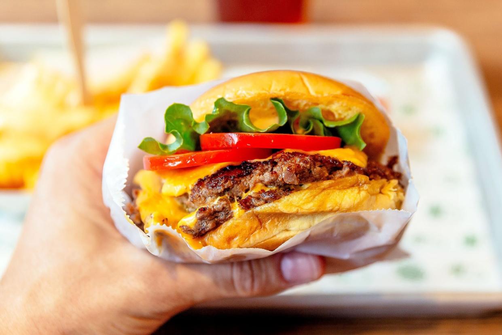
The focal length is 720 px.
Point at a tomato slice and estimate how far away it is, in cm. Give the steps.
Position in the image: (267, 141)
Edges: (200, 139), (341, 141)
Span in pixels = √((341 - 200)² + (141 - 139)²) = 141 px
Physical span ≈ 5.5 cm
Depth = focal length · physical span / span in pixels = 720 · 5.5 / 141 = 28.1 cm
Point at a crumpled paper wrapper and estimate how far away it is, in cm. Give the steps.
Position in the image: (308, 241)
Edges: (107, 160), (401, 233)
Span in pixels = √((401 - 107)² + (233 - 160)²) = 303 px
Physical span ≈ 12.4 cm
Depth = focal length · physical span / span in pixels = 720 · 12.4 / 303 = 29.5 cm
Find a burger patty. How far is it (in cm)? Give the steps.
Position in the image: (270, 176)
Edges: (137, 216), (396, 157)
Span in pixels = √((396 - 137)² + (216 - 157)²) = 266 px
Physical span ≈ 10.3 cm
Depth = focal length · physical span / span in pixels = 720 · 10.3 / 266 = 27.9 cm
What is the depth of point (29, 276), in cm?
29.5
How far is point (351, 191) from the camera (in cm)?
27.8
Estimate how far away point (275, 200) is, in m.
0.27
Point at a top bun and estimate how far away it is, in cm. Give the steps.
Position in the image: (300, 100)
Edges: (202, 94), (384, 118)
Span in pixels = √((384 - 202)² + (118 - 94)²) = 184 px
Physical span ≈ 7.3 cm
Depth = focal length · physical span / span in pixels = 720 · 7.3 / 184 = 28.6 cm
